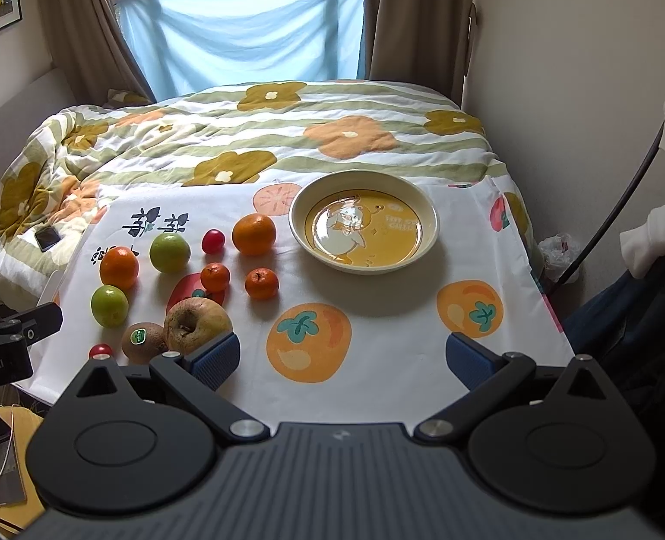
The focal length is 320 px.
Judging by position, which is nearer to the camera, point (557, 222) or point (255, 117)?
point (557, 222)

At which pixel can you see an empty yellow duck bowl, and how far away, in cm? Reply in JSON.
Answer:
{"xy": [365, 222], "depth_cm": 44.7}

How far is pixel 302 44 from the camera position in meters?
1.35

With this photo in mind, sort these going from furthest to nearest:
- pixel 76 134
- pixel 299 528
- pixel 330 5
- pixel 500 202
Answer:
pixel 330 5, pixel 76 134, pixel 500 202, pixel 299 528

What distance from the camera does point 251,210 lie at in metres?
0.48

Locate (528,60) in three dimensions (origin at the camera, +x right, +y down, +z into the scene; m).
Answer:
(0.686, -0.728, 0.789)

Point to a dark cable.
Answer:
(617,211)

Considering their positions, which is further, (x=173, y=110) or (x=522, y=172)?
(x=173, y=110)

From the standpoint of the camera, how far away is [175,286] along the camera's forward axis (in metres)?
0.39

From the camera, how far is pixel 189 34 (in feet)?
4.00

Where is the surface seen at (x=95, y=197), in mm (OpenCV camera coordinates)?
(-798, -236, 845)

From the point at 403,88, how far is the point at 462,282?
1.16 m

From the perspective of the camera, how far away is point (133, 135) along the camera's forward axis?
1006 millimetres

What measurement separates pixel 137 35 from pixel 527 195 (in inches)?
80.15

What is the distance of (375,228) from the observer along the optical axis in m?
0.44

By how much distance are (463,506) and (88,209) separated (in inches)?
44.79

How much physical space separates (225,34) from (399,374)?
1.73 metres

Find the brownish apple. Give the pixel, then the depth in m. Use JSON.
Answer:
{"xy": [196, 324], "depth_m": 0.290}

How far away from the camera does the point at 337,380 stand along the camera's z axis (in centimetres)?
31.4

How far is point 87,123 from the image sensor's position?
106.3 cm
